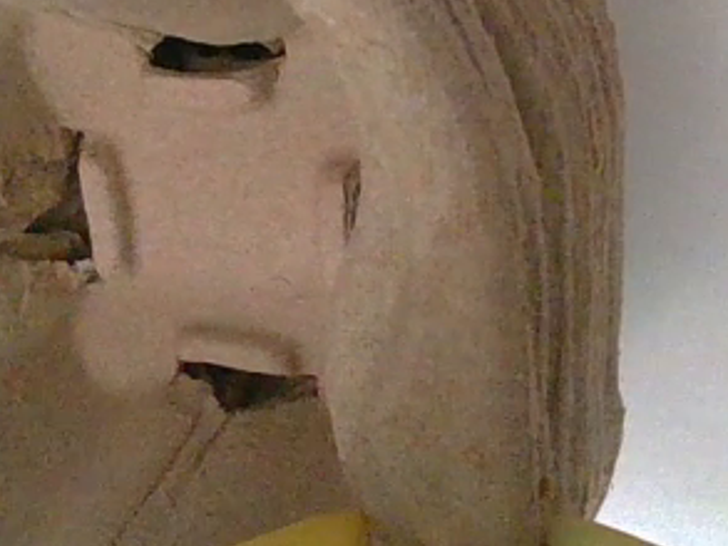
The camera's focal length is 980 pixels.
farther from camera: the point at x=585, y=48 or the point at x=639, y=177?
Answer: The point at x=639, y=177 is farther.
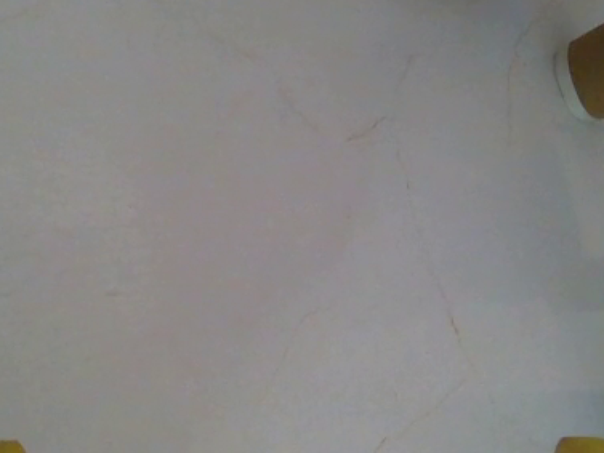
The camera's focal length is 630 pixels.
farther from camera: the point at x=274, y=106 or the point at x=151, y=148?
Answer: The point at x=274, y=106 is farther.
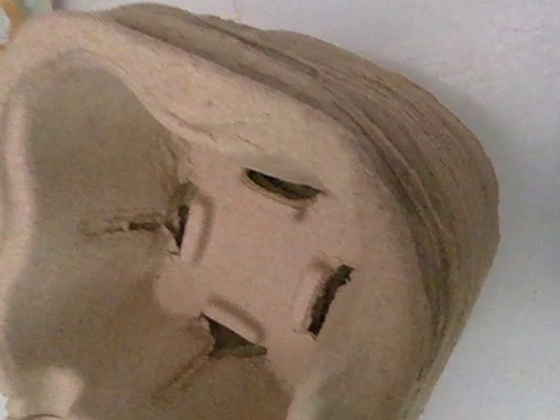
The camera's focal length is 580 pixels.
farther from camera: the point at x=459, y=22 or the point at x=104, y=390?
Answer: The point at x=459, y=22 is farther.
